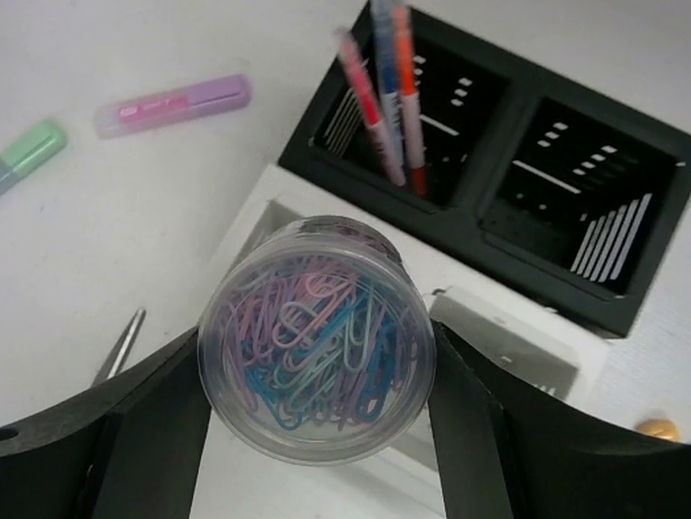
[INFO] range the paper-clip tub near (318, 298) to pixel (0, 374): 0.36 m.
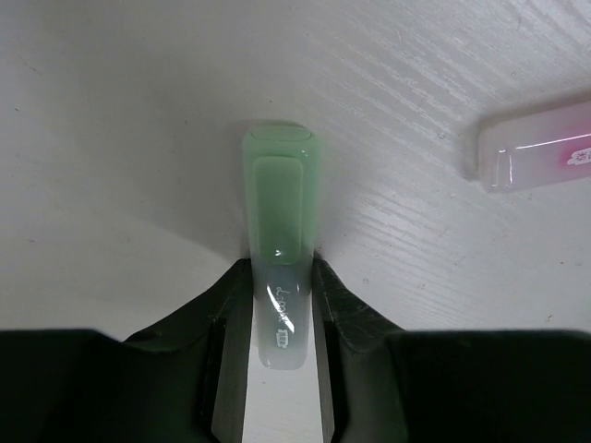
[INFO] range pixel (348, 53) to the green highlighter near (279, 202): 0.05 m.
